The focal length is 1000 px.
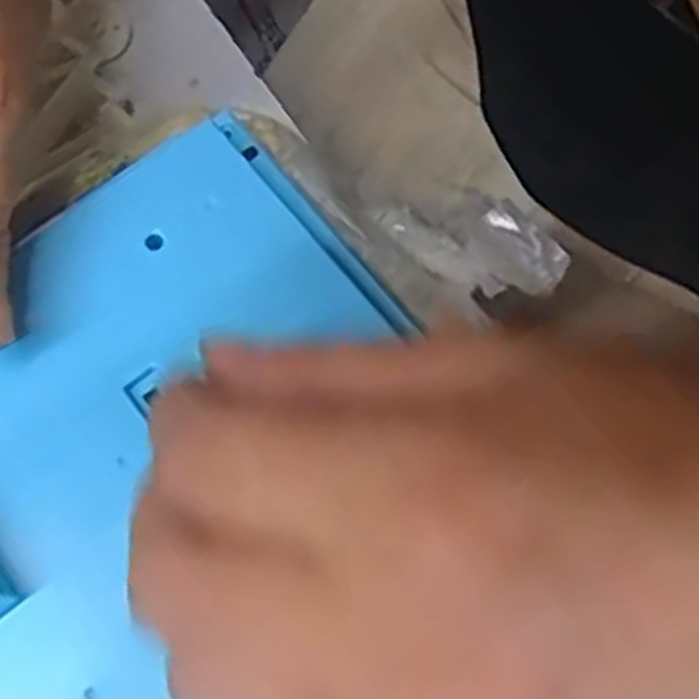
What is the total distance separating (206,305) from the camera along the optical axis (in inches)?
9.51

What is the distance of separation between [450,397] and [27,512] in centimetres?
10.7

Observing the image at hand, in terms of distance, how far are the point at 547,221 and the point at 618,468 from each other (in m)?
0.24

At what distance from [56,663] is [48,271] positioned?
92 millimetres

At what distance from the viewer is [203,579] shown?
0.539ft

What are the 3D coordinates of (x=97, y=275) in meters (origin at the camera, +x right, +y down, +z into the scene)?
(-0.063, -0.018, 0.241)

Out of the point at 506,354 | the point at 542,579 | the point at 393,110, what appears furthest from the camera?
the point at 393,110

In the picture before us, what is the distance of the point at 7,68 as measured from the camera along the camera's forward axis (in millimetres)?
207

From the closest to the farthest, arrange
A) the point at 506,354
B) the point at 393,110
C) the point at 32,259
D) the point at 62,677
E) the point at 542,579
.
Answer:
the point at 542,579 → the point at 506,354 → the point at 62,677 → the point at 32,259 → the point at 393,110

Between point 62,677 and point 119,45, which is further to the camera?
point 119,45

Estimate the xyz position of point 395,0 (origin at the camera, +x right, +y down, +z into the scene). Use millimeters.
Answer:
(19, -148, 423)

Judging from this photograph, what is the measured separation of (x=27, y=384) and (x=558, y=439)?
0.422ft

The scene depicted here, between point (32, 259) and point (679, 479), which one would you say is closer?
point (679, 479)

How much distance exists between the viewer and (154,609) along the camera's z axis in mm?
170

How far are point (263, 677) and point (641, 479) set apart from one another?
2.62 inches

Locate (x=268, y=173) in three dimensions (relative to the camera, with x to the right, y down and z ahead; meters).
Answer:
(-0.022, -0.047, 0.266)

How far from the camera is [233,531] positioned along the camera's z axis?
0.16 m

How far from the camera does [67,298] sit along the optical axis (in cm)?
23.8

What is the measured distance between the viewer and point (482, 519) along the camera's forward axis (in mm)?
147

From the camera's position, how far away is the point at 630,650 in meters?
0.16

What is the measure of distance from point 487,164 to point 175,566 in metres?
0.26

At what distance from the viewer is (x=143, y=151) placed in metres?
0.27

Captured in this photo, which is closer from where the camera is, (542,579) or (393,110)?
(542,579)
